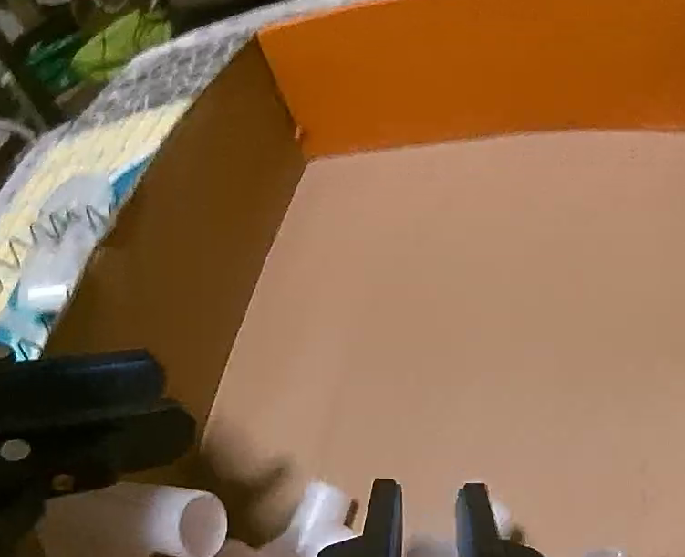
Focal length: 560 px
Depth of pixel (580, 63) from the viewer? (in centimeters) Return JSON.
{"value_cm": 25.1}

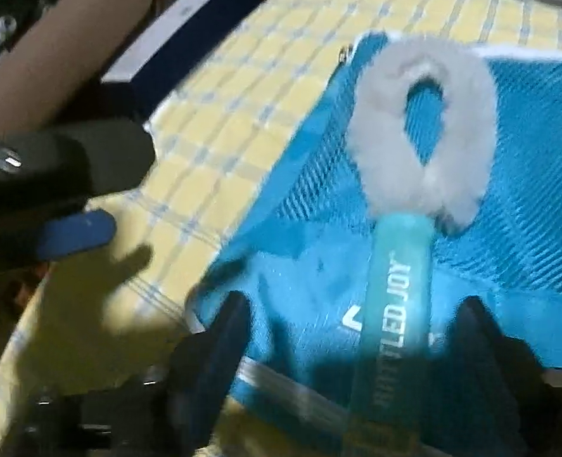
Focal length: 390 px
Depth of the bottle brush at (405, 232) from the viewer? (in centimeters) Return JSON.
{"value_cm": 14.8}

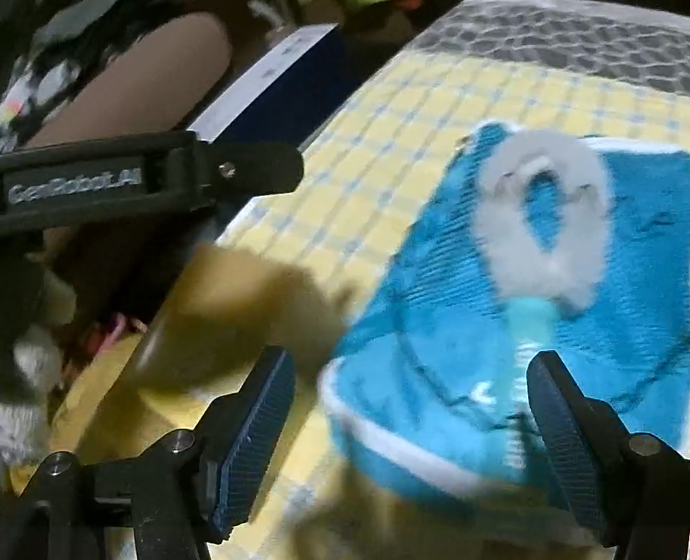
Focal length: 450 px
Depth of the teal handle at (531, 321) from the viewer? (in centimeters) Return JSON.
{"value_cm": 18.1}

